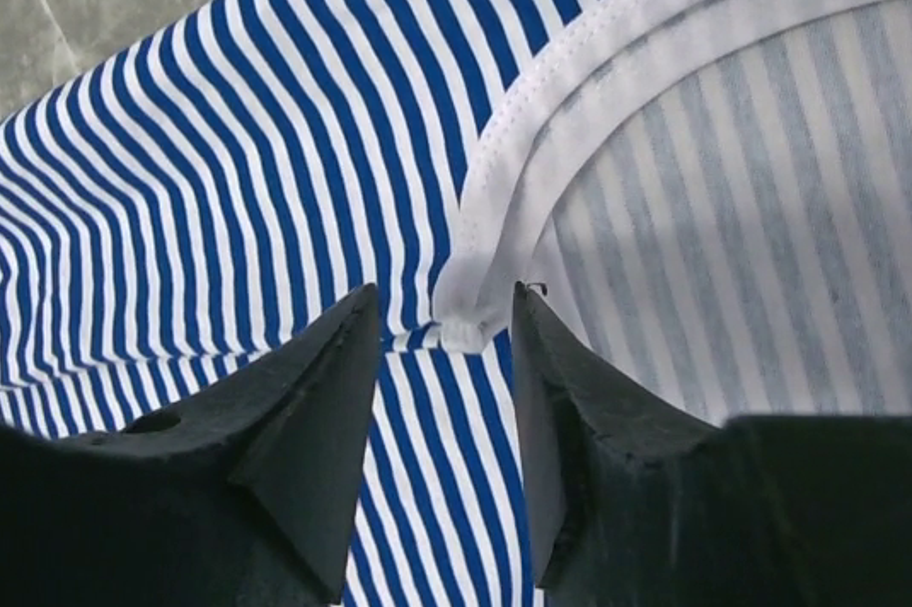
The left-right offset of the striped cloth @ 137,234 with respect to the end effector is 10.2 centimeters left.
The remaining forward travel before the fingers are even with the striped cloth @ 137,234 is 5.2 centimeters.
